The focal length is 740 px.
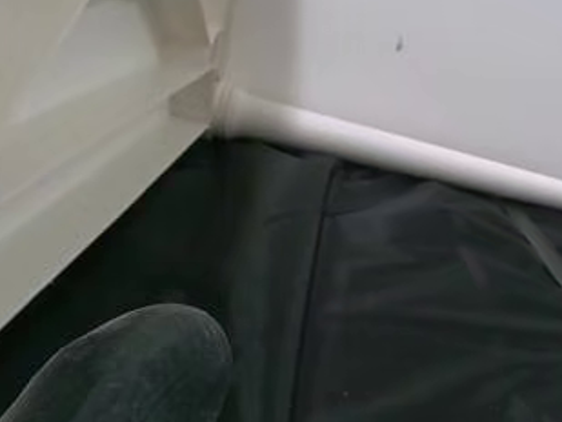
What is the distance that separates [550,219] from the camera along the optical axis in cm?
57.8

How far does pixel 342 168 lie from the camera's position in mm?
596

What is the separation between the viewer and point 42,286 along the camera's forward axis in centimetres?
30.6

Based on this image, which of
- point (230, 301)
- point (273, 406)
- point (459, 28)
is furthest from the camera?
point (459, 28)

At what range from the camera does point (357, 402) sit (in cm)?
27.4

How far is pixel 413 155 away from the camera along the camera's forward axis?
2.011ft

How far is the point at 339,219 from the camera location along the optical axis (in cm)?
48.0

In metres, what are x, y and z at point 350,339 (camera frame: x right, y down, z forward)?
(0.030, 0.056, 0.321)

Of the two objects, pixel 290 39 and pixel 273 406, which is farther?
pixel 290 39

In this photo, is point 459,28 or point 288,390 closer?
point 288,390

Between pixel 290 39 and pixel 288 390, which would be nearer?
pixel 288 390

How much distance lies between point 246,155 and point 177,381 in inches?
18.98

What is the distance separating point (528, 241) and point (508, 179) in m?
0.11

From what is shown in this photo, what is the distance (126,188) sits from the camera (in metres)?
0.43

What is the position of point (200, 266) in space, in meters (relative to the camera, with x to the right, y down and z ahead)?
(-0.038, 0.027, 0.366)

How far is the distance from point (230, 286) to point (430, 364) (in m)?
0.10

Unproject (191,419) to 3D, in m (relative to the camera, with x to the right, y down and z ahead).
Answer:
(-0.010, 0.024, 0.086)

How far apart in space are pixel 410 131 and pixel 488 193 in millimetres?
92

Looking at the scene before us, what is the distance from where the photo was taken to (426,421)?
269 mm

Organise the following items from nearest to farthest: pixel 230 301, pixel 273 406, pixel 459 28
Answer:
pixel 273 406 < pixel 230 301 < pixel 459 28

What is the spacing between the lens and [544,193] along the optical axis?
0.60 meters

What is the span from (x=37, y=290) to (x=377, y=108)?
16.21 inches
